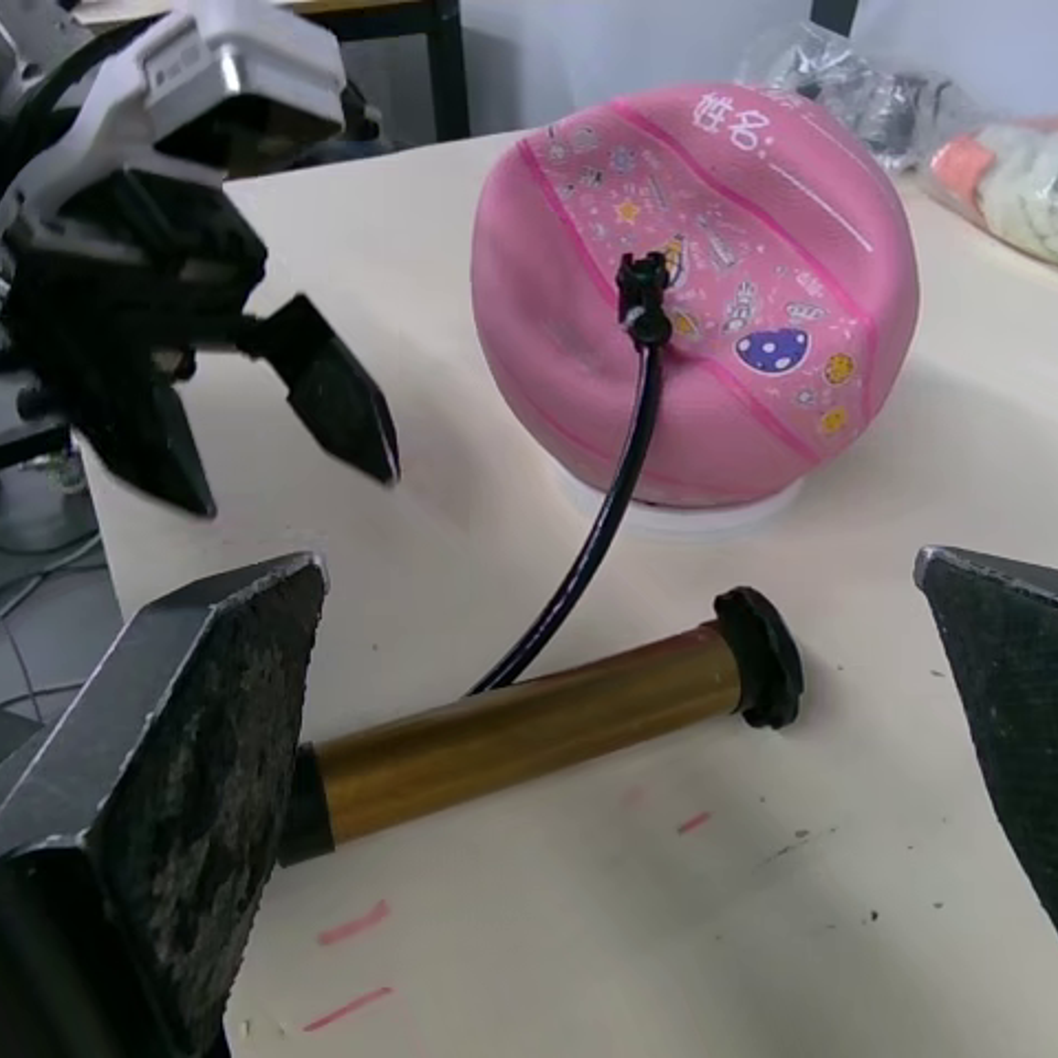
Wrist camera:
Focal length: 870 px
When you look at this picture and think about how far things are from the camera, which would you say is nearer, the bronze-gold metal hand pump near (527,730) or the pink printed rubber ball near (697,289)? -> The bronze-gold metal hand pump.
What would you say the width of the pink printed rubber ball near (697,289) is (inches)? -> Approx. 5.9 inches.
